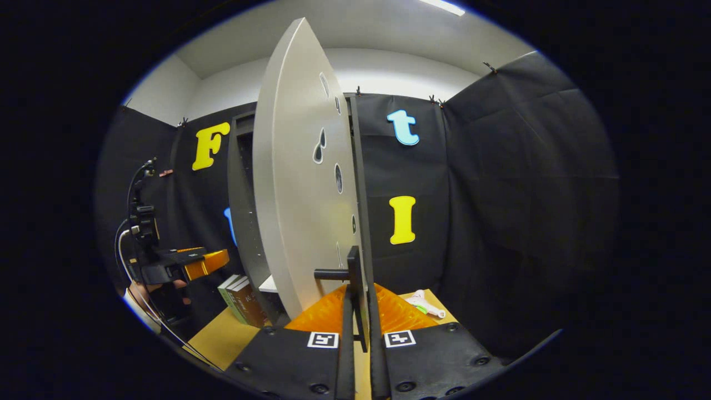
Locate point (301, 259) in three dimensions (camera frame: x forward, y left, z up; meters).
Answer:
(0.094, 0.031, -0.036)

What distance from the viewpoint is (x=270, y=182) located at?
7.8 centimetres

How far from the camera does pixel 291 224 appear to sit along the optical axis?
8.9cm

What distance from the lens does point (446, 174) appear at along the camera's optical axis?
0.635 m

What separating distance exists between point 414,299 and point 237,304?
1.493 ft

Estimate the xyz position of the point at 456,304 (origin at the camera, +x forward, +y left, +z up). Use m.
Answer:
(0.547, -0.417, -0.474)

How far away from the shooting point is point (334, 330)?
0.222 ft

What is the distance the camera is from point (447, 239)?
649mm

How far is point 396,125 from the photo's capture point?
601 mm

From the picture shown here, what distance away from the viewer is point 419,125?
2.018ft

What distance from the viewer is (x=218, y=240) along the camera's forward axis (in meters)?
0.603

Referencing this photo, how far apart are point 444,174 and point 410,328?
684 millimetres

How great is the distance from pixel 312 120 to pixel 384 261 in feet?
2.013

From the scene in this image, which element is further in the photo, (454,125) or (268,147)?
(454,125)

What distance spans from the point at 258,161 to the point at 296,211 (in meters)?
0.038

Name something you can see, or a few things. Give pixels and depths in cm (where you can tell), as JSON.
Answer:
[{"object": "small plush toy", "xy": [424, 304], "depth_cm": 34.2}, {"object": "door", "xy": [300, 195], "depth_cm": 10.2}, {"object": "yellow table", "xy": [219, 341]}]

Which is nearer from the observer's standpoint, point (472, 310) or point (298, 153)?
point (298, 153)
